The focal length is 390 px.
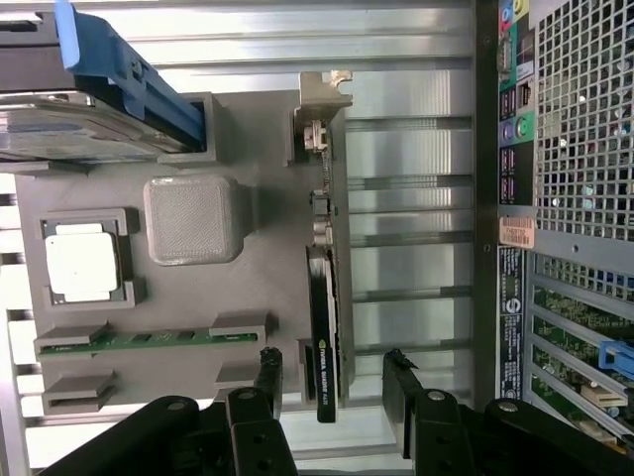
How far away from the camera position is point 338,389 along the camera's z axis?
0.203 meters

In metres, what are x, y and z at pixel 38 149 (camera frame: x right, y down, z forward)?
(-0.134, -0.045, 0.186)

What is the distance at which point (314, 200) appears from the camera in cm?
19.9

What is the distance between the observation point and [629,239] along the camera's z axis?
157mm

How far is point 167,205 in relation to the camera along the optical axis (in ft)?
0.399

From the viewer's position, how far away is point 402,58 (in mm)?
261

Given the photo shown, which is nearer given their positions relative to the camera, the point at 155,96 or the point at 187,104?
the point at 155,96

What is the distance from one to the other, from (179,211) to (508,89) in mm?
214

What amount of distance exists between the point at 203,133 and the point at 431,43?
0.537 feet

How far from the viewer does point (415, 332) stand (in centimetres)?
28.4

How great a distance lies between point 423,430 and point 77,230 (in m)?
0.242

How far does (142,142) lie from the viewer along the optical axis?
7.32 inches

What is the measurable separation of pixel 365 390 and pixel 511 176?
0.588ft

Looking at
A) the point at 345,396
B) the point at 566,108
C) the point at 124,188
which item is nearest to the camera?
the point at 566,108

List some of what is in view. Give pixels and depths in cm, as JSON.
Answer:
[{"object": "small green logo", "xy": [322, 345], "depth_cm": 19.7}]

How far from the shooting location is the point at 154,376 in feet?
0.887

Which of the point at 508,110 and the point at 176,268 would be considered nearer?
the point at 508,110

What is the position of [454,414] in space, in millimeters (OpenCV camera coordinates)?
(34, 43, 96)
